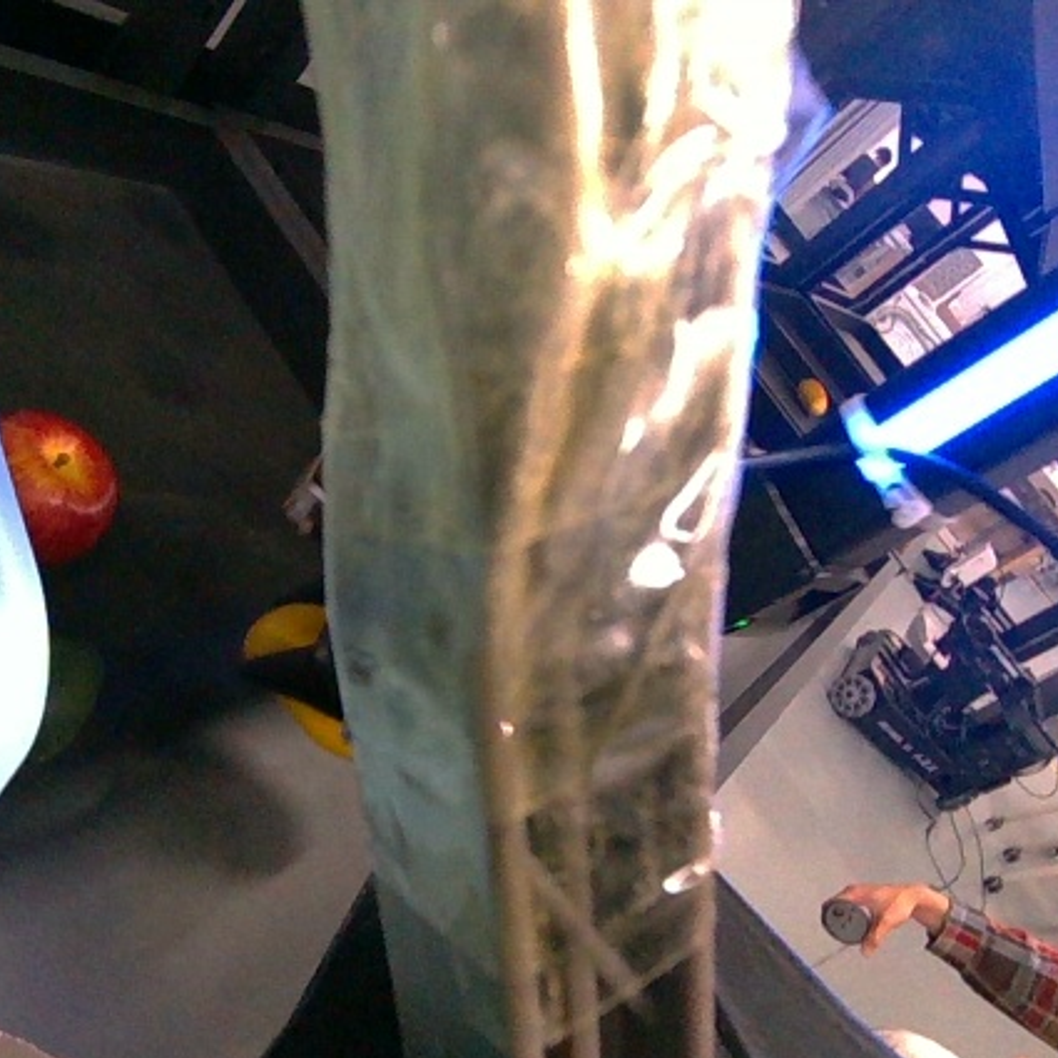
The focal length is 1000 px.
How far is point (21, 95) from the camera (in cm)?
70.0
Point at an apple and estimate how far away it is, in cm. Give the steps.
Pixel: (58, 481)
Endpoints: (45, 412), (86, 551)
Size in the image = sqrt((86 - 45)**2 + (551 - 412)**2) = 145 px
True size ~ 7.4 cm
Distance = focal length * true size / size in the image = 1000 * 7.4 / 145 = 51.0 cm
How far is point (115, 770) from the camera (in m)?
0.498
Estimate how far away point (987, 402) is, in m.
0.343
